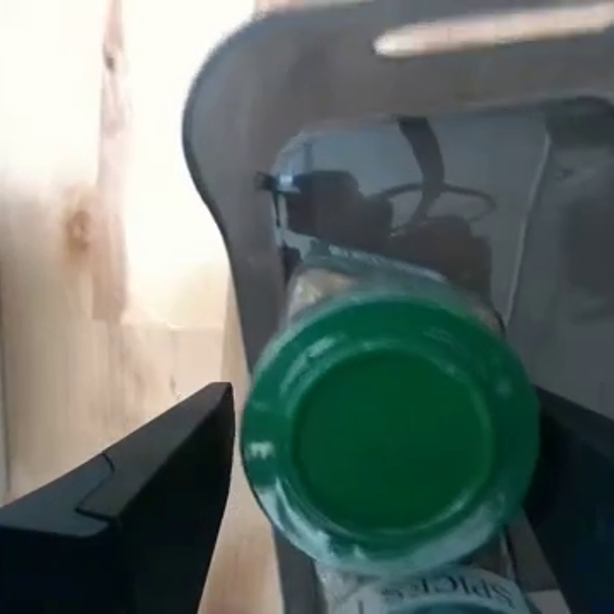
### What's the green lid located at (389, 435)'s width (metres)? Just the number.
0.041

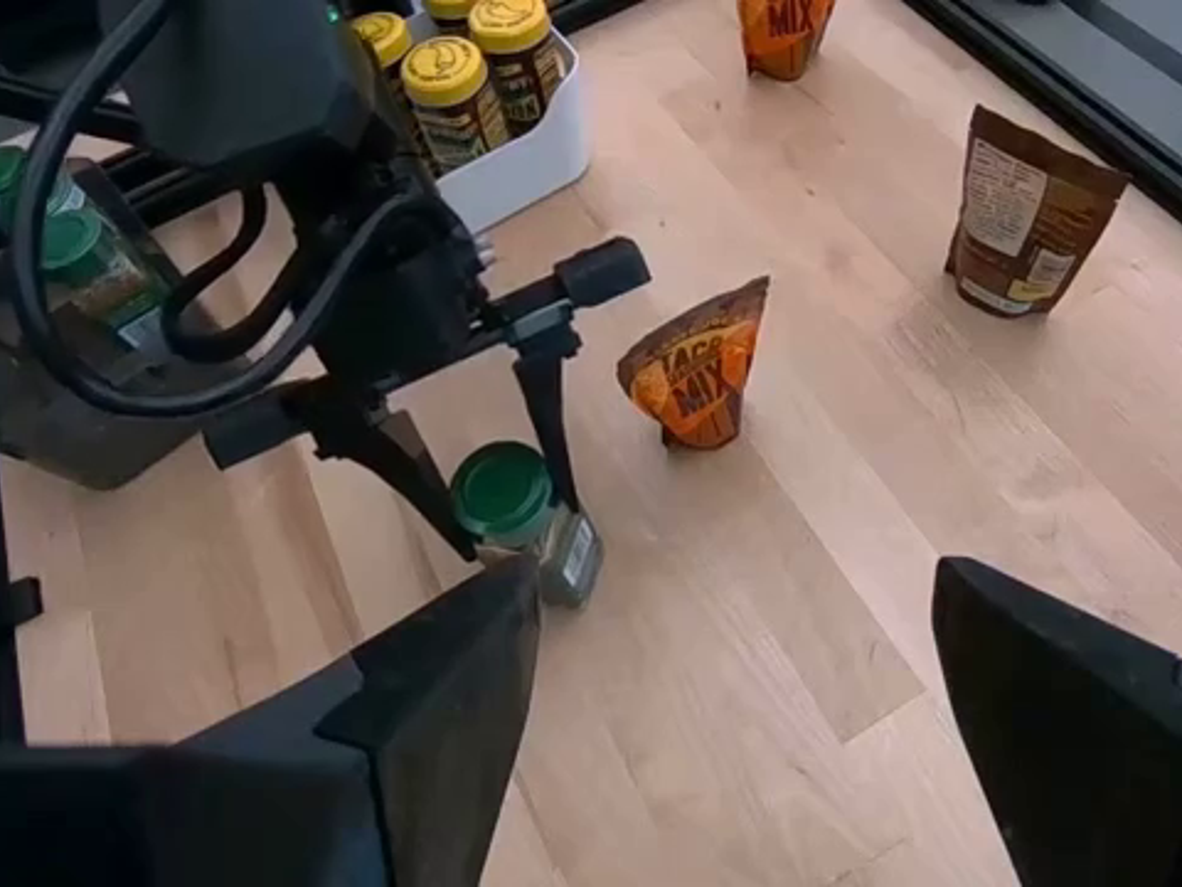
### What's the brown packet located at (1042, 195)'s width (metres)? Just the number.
0.067

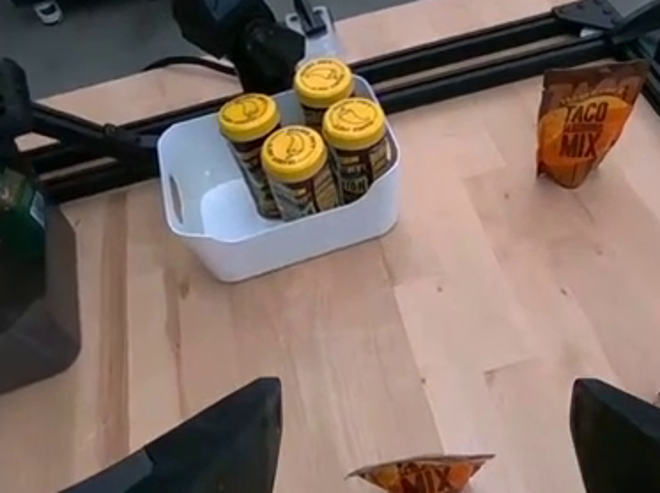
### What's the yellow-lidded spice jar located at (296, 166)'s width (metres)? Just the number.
0.048

